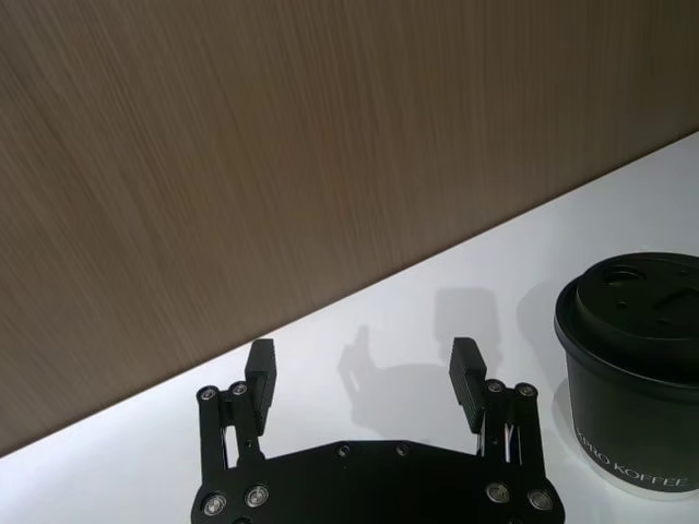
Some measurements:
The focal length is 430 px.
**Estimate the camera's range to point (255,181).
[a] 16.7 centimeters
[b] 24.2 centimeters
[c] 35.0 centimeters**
c

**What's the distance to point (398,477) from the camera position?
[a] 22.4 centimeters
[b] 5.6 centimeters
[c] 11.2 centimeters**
c

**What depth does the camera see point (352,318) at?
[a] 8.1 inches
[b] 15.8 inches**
b

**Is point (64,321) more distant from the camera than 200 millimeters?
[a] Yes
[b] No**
a

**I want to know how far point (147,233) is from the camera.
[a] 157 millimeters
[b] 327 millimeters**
b

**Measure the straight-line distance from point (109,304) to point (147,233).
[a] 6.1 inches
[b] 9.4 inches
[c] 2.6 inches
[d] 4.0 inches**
c

